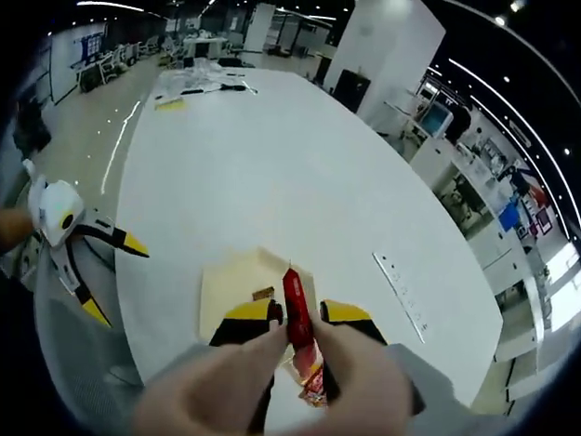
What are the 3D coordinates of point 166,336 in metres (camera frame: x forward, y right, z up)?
(0.236, -0.203, -0.191)

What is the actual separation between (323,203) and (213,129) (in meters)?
0.433

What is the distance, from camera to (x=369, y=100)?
222.3 cm

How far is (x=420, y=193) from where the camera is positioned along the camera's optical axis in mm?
734

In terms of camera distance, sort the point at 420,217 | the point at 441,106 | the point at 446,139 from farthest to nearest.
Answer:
the point at 446,139 > the point at 441,106 > the point at 420,217

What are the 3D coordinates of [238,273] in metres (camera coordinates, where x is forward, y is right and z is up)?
(0.337, -0.092, -0.098)

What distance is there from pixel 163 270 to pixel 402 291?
1.728 ft

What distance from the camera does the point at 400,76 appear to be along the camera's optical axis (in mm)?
1956

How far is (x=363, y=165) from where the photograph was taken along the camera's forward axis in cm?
70.4

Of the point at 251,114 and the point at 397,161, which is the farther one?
the point at 397,161

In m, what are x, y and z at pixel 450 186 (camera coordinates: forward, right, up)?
(2.563, 2.685, 0.552)

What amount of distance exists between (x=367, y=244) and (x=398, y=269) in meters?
0.109

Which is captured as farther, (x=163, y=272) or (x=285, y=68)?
(x=285, y=68)

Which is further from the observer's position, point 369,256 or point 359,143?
point 359,143

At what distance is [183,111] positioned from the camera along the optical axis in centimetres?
62.6

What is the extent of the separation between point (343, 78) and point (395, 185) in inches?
91.08

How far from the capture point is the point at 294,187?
517 mm

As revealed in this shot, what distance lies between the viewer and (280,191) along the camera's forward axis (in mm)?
496

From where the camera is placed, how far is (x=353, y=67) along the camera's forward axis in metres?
2.108

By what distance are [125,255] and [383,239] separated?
60.8 cm

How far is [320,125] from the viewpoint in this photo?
812mm

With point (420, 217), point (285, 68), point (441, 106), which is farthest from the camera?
point (285, 68)

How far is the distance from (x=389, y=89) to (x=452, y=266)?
261.3 centimetres
